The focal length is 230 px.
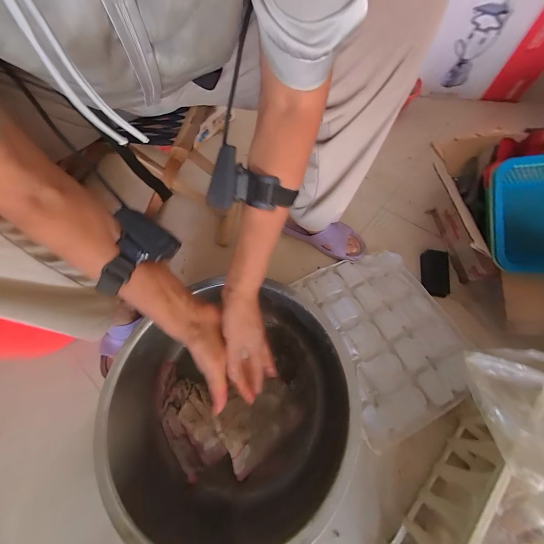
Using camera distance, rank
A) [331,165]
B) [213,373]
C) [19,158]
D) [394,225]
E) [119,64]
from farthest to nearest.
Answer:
[394,225], [331,165], [213,373], [19,158], [119,64]

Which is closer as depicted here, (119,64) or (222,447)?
(119,64)

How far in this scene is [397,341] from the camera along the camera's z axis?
48.4 cm

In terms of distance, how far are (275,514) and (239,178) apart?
502 mm

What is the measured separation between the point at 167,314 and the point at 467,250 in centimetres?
64.7

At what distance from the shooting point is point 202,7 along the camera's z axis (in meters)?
0.151

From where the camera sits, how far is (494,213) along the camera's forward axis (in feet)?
1.489

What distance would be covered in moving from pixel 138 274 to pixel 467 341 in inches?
23.86

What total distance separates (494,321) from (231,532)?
618 mm

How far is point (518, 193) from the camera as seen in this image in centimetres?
66.0

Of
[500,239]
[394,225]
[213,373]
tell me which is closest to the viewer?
[213,373]

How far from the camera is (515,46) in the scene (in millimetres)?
803

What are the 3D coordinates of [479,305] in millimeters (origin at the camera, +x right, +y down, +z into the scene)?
(464, 75, 513)

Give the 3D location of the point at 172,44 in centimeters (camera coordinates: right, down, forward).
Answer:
(-7.4, -16.9, 17.0)

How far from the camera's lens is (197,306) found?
0.301 m

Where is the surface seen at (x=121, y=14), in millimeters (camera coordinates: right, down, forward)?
(-93, -159, 141)

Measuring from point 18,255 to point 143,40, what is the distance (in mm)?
255

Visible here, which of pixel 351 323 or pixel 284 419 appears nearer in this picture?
pixel 284 419

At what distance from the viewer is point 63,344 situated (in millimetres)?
498

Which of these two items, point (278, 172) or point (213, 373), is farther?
point (213, 373)

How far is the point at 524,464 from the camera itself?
0.877 ft

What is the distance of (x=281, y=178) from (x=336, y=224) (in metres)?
0.375

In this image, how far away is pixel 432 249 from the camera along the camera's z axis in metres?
0.585
